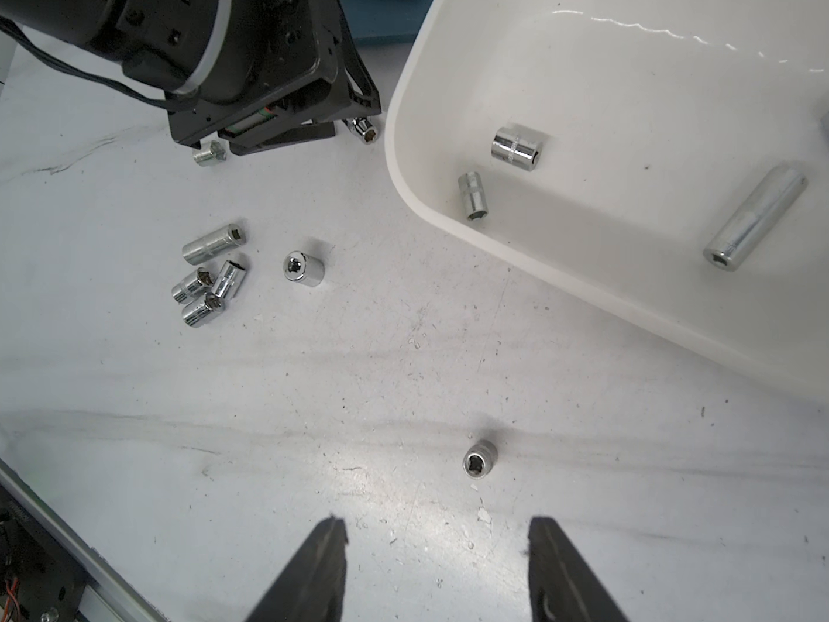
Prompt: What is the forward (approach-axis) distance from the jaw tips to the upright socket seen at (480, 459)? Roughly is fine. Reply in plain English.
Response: Projected onto the approach axis, the distance from the fingertips to the upright socket seen at (480, 459) comes to 10 centimeters.

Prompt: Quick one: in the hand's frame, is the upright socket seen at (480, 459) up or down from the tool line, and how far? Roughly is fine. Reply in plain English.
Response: The up/down move of the end effector in its own frame that lines it up with the upright socket seen at (480, 459) is 7 centimeters down.

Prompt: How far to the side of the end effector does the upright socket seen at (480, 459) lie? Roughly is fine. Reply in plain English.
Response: The left/right gap between the gripper fingers and the upright socket seen at (480, 459) measures 2 centimeters right.

